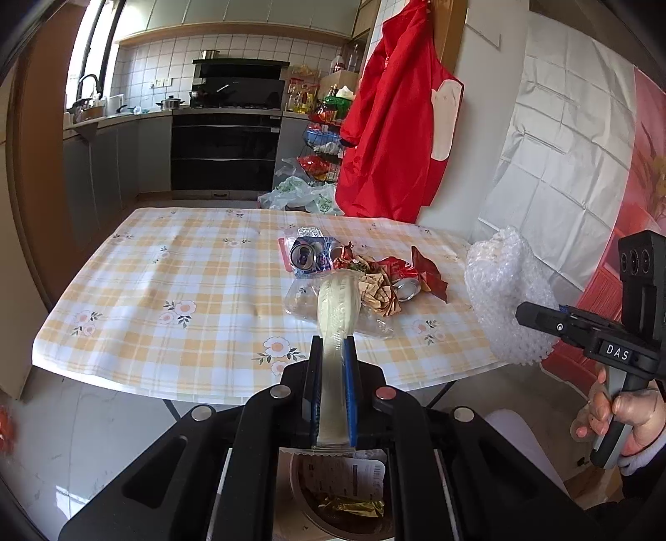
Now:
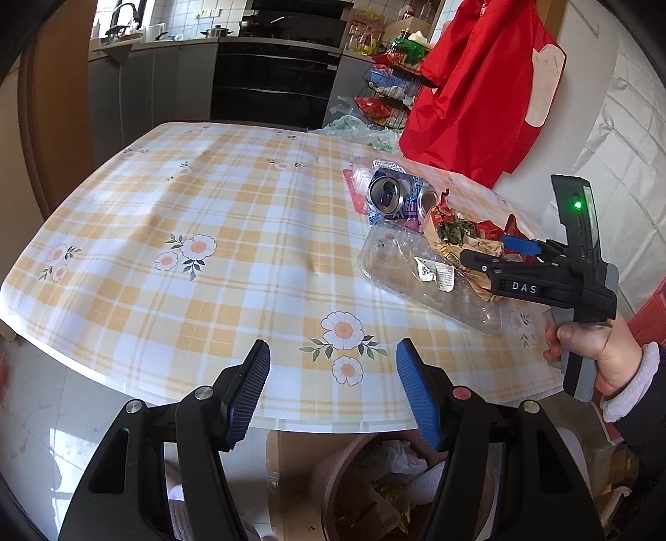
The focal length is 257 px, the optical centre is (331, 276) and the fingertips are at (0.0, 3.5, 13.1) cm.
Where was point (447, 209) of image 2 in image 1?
[349, 257]
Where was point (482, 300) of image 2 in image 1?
[385, 316]
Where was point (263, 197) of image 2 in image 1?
[222, 270]
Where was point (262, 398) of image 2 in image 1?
[231, 387]
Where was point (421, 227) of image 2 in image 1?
[332, 274]
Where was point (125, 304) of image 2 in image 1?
[144, 345]
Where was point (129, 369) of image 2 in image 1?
[153, 381]
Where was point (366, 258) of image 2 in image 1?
[292, 302]
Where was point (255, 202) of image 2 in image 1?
[217, 274]
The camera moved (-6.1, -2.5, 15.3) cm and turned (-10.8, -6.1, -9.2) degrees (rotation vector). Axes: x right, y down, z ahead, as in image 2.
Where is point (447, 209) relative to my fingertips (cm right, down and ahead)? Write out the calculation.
In image 1: (349, 257)
Lens distortion: too large to triangulate
Estimated depth ≈ 30.0 cm
Right of the camera ≈ 15.0 cm
Down from the camera ≈ -8.8 cm
Offset = (right, down, depth) − fingertips = (15.0, -8.8, 30.0) − (0.0, 3.5, 13.1) = (15.0, -12.3, 16.9) cm
Between the fingers? no
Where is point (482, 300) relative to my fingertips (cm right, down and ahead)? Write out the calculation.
In image 1: (385, 316)
Lens distortion: too large to triangulate
Estimated depth ≈ 30.3 cm
Right of the camera ≈ 20.4 cm
Down from the camera ≈ 3.2 cm
Offset = (right, down, depth) − fingertips = (20.4, 3.2, 30.3) − (0.0, 3.5, 13.1) = (20.4, -0.3, 17.2) cm
Between the fingers? no
